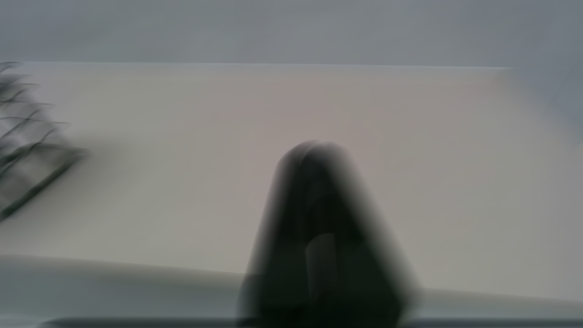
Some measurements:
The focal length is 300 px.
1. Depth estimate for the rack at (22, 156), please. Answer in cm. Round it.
46 cm
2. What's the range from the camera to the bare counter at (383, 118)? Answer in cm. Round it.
51 cm
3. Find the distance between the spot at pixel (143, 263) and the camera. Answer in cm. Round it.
33 cm
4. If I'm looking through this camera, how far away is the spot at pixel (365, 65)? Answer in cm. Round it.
76 cm
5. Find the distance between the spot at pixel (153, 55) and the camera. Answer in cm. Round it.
79 cm
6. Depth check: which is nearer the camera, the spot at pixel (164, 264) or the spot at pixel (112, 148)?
the spot at pixel (164, 264)
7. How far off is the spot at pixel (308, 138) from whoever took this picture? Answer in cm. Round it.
48 cm
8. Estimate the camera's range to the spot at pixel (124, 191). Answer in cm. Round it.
40 cm
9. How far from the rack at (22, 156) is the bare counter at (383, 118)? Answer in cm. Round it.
58 cm
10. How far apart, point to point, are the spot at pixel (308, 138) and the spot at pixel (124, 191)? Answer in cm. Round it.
28 cm
